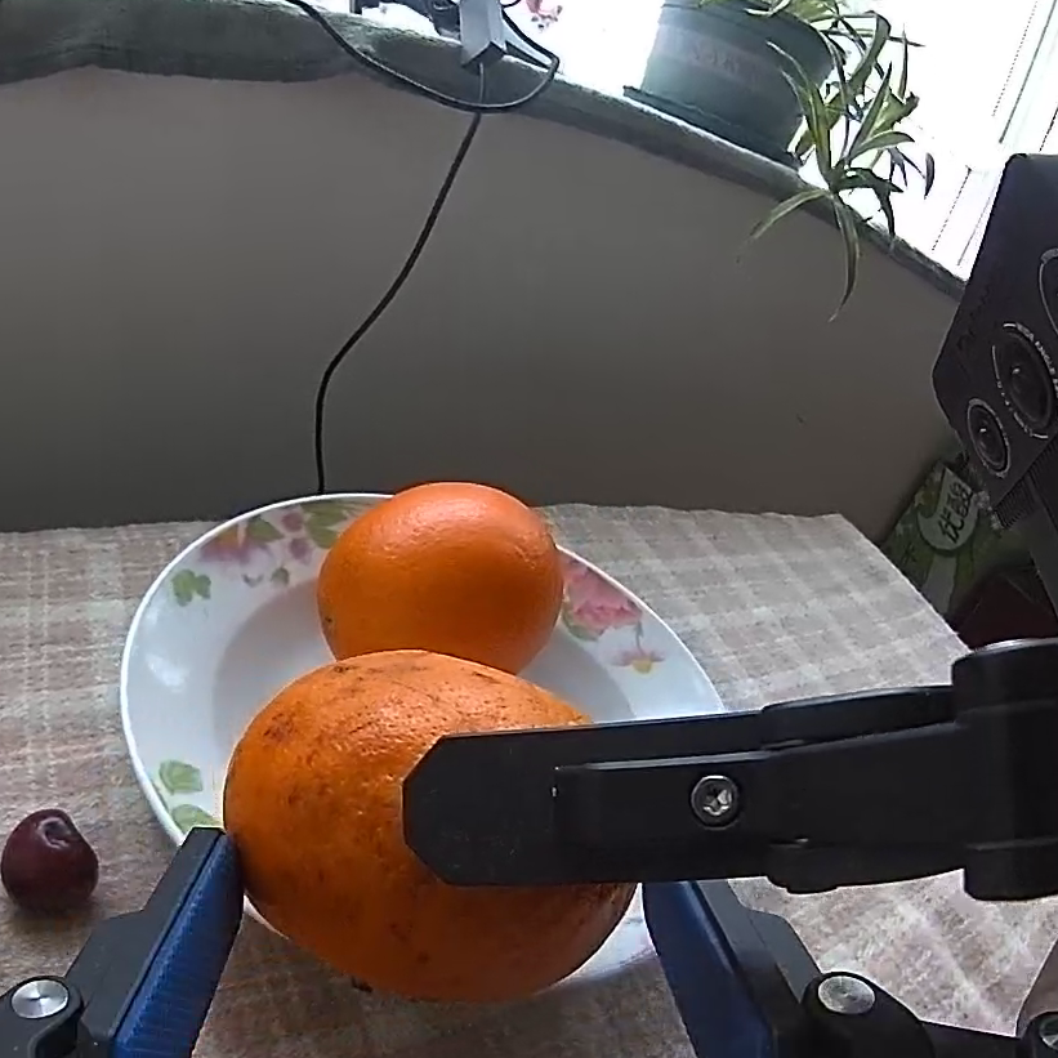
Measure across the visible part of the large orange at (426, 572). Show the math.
True size ~ 7.0 cm
Opposite edges: (322, 564), (562, 583)
Size in pixels = sqrt((562 - 322)**2 + (583 - 564)**2) = 241 px
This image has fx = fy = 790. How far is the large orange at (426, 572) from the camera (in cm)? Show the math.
Distance = focal length * true size / size in pixels = 790 * 7.0 / 241 = 22.9 cm
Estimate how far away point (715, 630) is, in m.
0.339
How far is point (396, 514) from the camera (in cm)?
21.5
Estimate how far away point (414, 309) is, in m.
0.399
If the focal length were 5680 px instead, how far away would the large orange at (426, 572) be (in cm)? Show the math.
Distance = focal length * true size / size in pixels = 5680 * 7.0 / 241 = 165.0 cm
